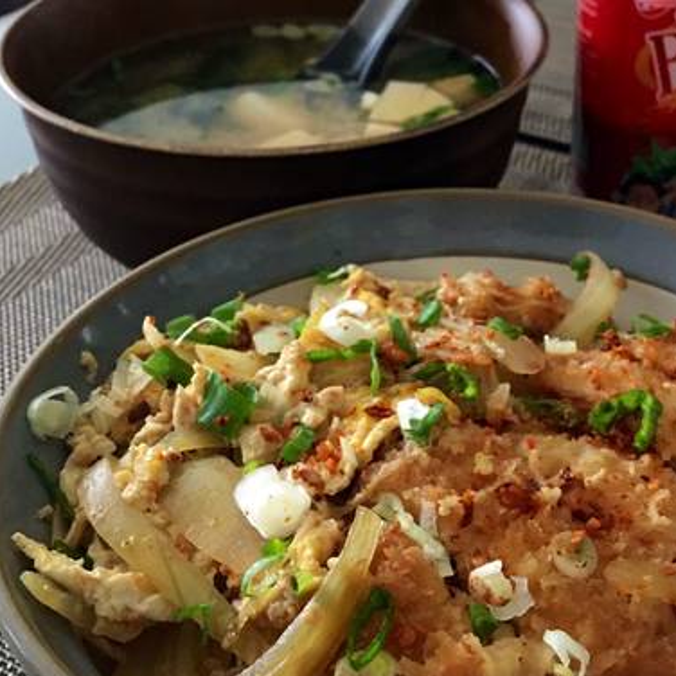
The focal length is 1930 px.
So how far away from us is the miso soup in this picture? A rough figure will do. Reply in plain English. The camera is separated from the miso soup by 517 mm.
If I'm looking through this camera, how far away is point x=437, y=675? A rough figure will do. Reply in plain English. In camera coordinates, point x=437, y=675 has a depth of 319 mm.
Range to the sliced onion at x=290, y=648? A rough figure will do. Reply in plain English. The image puts the sliced onion at x=290, y=648 at a depth of 319 mm.
Need depth of the green onion slice at x=360, y=622 from the camera. A rough figure will do. Reply in plain English. The green onion slice at x=360, y=622 lies at roughly 325 mm from the camera.
What's the distance from my viewpoint to point x=667, y=464? A rough figure will do. Reply in plain English. In camera coordinates, point x=667, y=464 has a depth of 358 mm.
Now find how far the green onion slice at x=360, y=622 is from the sliced onion at x=290, y=648. A rough figure will do. Reply in plain English. The actual distance between the sliced onion at x=290, y=648 and the green onion slice at x=360, y=622 is close to 13 mm.
From the camera's point of view, is point x=105, y=615 more than 750 mm away? nope
